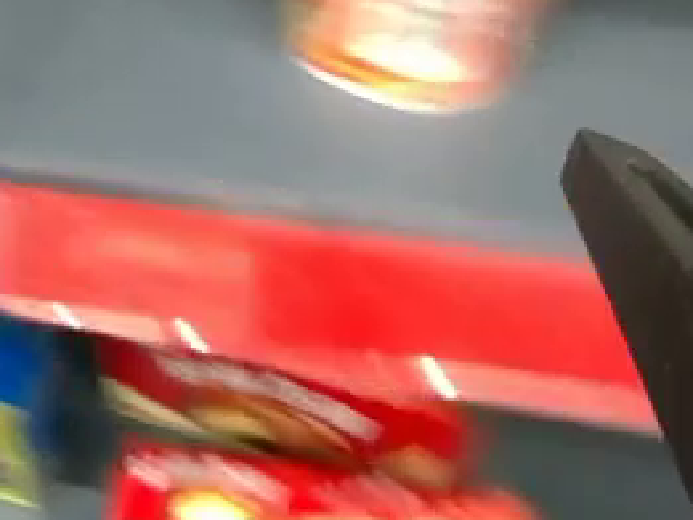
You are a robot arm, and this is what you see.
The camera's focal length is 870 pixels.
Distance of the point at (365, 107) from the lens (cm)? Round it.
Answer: 30 cm.
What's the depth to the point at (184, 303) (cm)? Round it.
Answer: 27 cm.
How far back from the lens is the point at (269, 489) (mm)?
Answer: 526 mm.
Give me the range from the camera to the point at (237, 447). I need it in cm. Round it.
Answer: 63 cm.
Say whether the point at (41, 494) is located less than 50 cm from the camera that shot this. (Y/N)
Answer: N.
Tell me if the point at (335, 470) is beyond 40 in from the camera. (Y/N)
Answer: N.
